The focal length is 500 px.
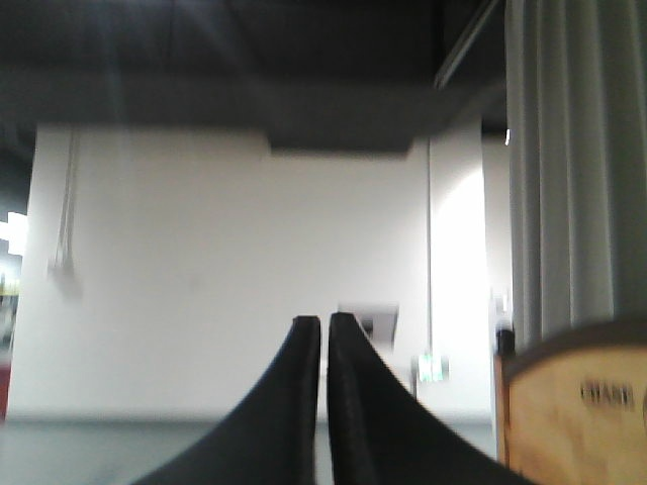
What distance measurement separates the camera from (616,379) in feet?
3.19

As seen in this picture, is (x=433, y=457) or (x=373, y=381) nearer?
(x=433, y=457)

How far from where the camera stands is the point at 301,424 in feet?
0.24

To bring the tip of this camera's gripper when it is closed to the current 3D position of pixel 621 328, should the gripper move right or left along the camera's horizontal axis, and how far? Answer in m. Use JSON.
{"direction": "right", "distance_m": 0.568}

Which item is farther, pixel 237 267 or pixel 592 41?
pixel 237 267

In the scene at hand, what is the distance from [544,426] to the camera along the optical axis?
126.1 cm

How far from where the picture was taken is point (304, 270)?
361.6 cm

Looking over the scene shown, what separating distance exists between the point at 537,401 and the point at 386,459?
1.41 metres

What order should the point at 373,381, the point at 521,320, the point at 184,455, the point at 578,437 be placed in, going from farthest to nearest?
1. the point at 521,320
2. the point at 578,437
3. the point at 373,381
4. the point at 184,455

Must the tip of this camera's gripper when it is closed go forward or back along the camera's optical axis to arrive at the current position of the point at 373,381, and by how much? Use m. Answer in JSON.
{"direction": "back", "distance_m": 0.034}

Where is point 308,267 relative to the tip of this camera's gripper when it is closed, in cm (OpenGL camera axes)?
(-11.1, -26.4, -350.6)

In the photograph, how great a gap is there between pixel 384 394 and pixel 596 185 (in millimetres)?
1243

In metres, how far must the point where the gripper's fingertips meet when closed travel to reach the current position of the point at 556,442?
1.31

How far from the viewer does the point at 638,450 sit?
907mm

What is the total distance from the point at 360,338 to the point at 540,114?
4.778 ft

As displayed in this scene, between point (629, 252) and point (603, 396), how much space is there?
1.014 feet

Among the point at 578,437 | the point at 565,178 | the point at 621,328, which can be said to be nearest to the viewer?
the point at 621,328

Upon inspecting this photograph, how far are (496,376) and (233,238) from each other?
100.33 inches

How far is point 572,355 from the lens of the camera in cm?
112.0

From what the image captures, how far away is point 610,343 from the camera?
995 millimetres

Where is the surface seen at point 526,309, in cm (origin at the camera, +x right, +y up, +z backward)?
(56.5, -23.2, -141.0)

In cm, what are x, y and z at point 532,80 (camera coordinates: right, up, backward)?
(60.4, 42.7, -146.5)

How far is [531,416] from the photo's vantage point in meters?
1.33

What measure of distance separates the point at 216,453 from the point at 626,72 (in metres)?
1.30

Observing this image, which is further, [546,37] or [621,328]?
[546,37]

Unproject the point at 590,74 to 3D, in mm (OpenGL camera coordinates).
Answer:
(631, 362, -1195)

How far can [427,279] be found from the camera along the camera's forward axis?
3.61m
